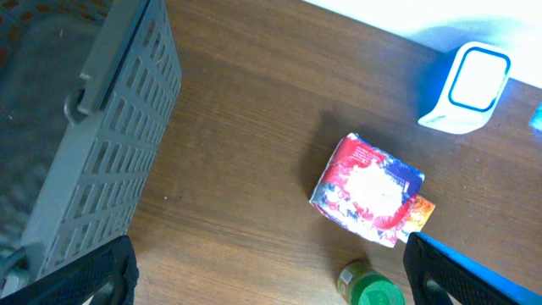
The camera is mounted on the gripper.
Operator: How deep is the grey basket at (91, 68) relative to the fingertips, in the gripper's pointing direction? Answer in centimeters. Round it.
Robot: 10 cm
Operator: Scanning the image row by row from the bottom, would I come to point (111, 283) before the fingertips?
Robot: yes
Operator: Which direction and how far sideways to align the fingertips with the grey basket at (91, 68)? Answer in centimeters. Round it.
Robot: 11 cm left
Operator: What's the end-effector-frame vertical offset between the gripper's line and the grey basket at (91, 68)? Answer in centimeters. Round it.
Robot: 5 cm up
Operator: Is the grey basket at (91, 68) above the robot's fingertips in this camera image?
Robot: yes
